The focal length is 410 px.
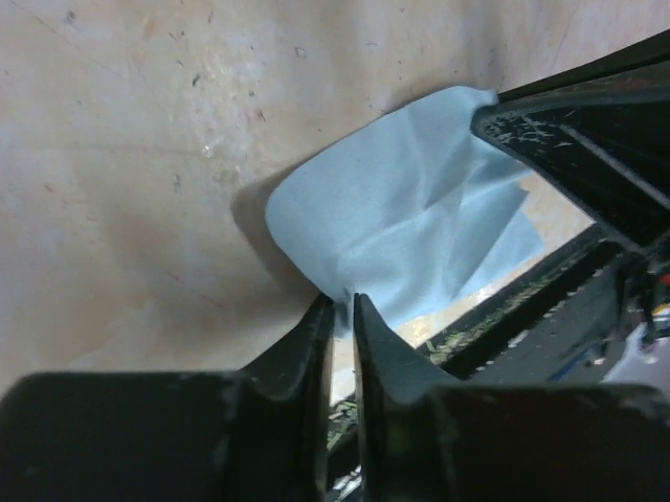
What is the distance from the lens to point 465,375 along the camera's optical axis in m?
0.232

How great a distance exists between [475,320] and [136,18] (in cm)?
21.5

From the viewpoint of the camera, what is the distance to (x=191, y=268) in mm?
120

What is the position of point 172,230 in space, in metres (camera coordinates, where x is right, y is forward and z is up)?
(-0.047, 0.114, 0.006)

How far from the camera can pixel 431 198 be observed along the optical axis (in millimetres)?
163

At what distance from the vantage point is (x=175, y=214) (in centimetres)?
11.3

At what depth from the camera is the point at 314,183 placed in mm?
136

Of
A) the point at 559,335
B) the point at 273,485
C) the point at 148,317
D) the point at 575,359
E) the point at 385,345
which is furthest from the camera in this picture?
the point at 575,359

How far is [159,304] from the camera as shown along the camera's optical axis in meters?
0.117

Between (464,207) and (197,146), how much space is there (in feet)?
0.383

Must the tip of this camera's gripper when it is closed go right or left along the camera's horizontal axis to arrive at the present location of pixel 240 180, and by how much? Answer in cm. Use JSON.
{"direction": "left", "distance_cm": 3.1}

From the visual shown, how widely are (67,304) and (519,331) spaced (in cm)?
23.5

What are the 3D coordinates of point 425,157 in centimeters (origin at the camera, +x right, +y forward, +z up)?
(3.3, 15.7, 3.6)

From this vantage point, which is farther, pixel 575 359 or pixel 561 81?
pixel 575 359

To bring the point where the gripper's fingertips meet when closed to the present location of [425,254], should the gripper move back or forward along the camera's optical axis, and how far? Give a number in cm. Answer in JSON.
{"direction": "forward", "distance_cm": 1.9}

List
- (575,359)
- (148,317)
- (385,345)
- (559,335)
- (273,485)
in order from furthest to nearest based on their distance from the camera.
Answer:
(575,359) > (559,335) > (148,317) > (385,345) > (273,485)

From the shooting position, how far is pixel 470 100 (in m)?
0.159

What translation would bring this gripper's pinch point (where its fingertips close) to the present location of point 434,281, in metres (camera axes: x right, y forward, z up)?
(0.039, 0.023, 0.006)

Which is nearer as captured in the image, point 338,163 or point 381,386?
point 381,386

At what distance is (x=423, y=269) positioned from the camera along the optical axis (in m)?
0.168

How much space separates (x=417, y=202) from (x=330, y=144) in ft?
0.145

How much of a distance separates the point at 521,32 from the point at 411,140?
0.259 feet

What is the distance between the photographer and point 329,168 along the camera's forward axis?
0.137m

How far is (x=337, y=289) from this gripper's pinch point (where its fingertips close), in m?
0.006

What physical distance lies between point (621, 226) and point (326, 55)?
118 mm

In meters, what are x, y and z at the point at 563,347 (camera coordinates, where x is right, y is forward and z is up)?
(0.157, 0.285, -0.068)
